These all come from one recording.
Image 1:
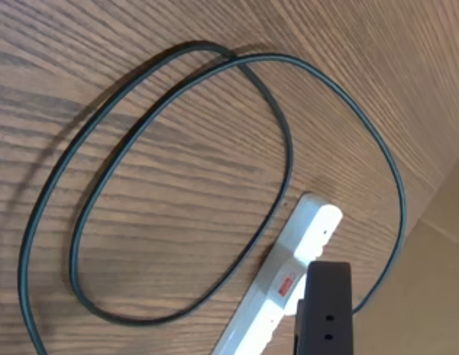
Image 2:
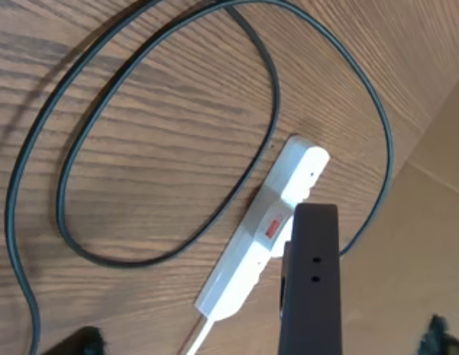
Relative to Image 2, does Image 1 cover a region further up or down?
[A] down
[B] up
[B]
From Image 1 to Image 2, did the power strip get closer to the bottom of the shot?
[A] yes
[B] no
[B]
